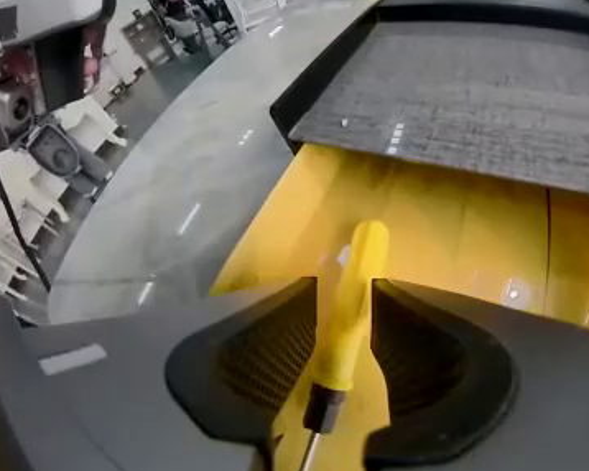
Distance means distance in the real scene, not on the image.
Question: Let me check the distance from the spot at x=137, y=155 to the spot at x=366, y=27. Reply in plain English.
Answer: Measured in 3D, the distance from the spot at x=137, y=155 to the spot at x=366, y=27 is 36.3cm.

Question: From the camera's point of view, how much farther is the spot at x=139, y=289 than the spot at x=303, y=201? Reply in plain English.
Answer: The difference in camera distance, the spot at x=139, y=289 minus the spot at x=303, y=201, is 6.7cm.

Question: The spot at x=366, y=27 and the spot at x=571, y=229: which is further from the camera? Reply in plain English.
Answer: As for the spot at x=366, y=27 and the spot at x=571, y=229, the farther away is the spot at x=366, y=27.

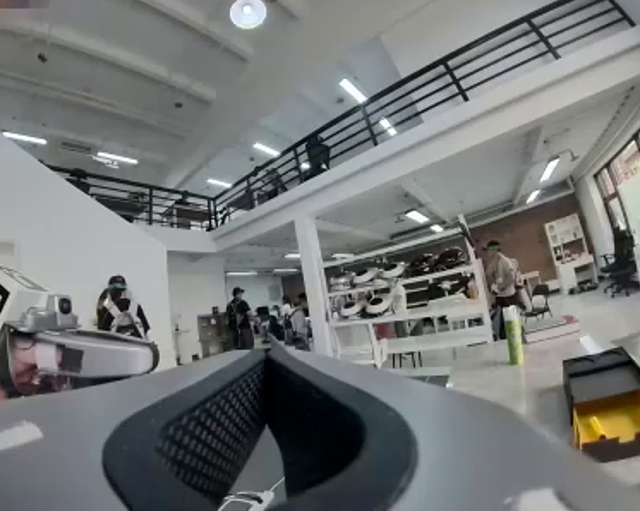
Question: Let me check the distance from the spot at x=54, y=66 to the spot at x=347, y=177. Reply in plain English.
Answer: Measured in 3D, the distance from the spot at x=54, y=66 to the spot at x=347, y=177 is 646.3cm.

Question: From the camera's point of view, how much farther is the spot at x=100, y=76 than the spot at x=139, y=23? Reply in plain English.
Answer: The difference in camera distance, the spot at x=100, y=76 minus the spot at x=139, y=23, is 58.1cm.

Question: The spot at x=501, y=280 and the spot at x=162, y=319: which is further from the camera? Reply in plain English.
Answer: As for the spot at x=501, y=280 and the spot at x=162, y=319, the farther away is the spot at x=501, y=280.

